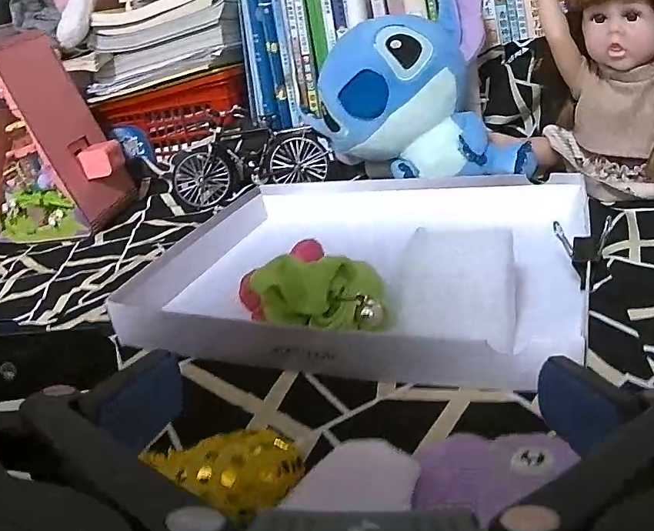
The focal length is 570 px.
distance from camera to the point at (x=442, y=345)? 269 millimetres
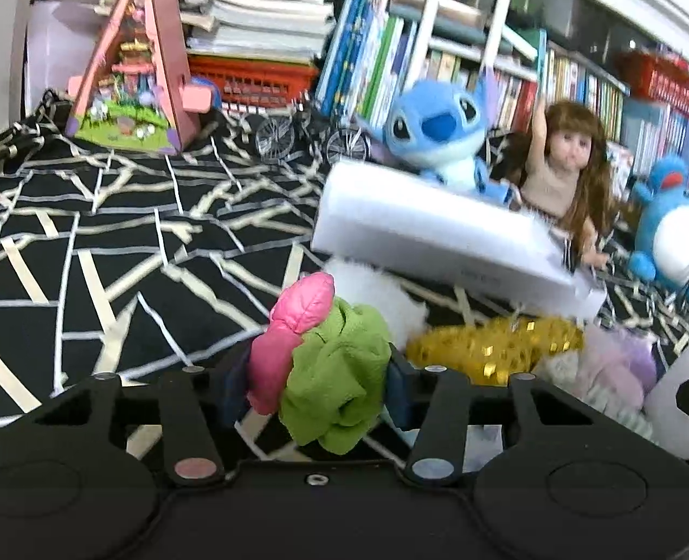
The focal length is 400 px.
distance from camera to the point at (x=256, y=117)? 554 millimetres
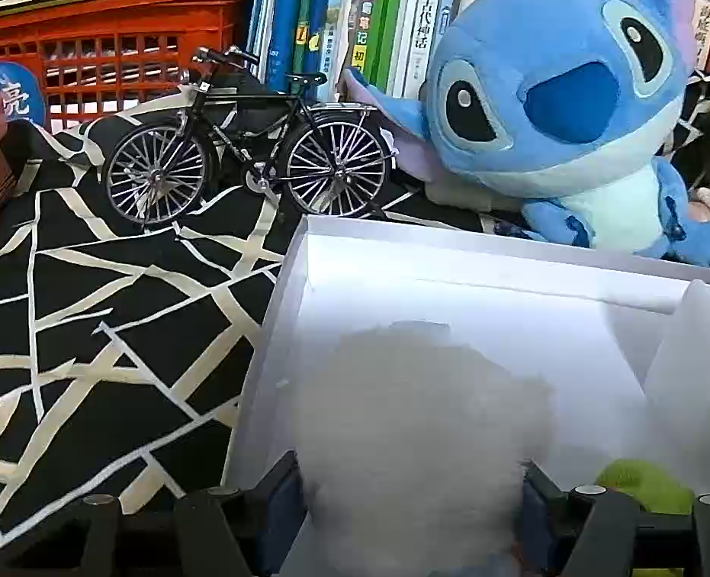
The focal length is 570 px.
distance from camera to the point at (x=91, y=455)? 185 millimetres
